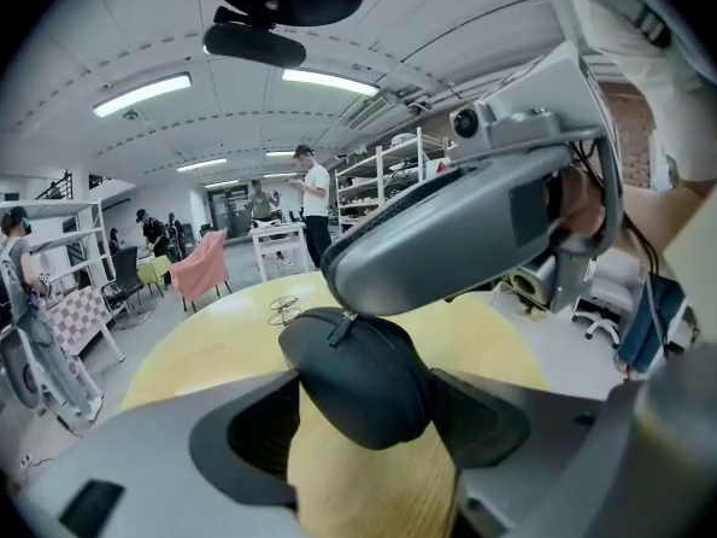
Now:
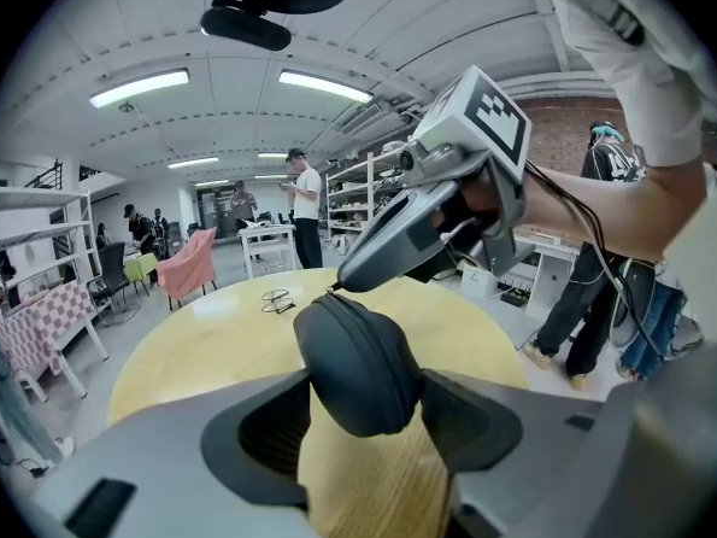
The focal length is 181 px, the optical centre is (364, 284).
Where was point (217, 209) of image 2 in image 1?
[228, 209]
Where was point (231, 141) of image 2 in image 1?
[239, 142]
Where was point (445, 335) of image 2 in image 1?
[463, 345]
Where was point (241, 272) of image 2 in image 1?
[254, 270]
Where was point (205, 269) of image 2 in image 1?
[218, 270]
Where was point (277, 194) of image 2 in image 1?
[287, 192]
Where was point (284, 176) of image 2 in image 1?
[293, 174]
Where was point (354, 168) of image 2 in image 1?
[364, 162]
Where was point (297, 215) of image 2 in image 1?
[306, 212]
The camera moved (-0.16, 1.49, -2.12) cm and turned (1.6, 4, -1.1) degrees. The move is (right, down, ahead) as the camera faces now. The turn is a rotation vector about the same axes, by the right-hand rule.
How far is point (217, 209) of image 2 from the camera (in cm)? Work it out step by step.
Same point in image 1: (228, 209)
Lens distortion: too large to triangulate
Estimated depth ≈ 508.4 cm
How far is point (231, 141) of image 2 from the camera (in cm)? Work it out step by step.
Same point in image 1: (239, 142)
Lens distortion: too large to triangulate
Estimated depth ≈ 309.9 cm
